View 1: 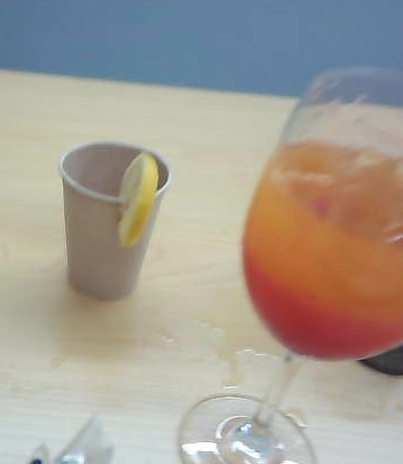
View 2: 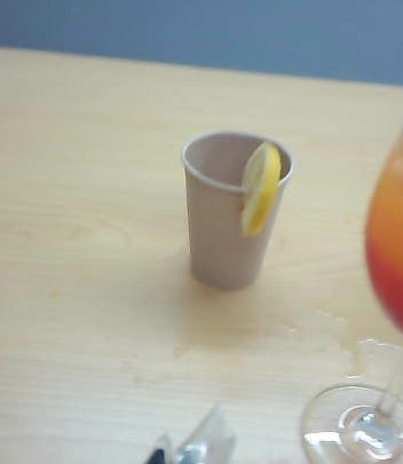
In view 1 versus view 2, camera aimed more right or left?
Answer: right
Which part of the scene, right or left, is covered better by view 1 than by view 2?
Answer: right
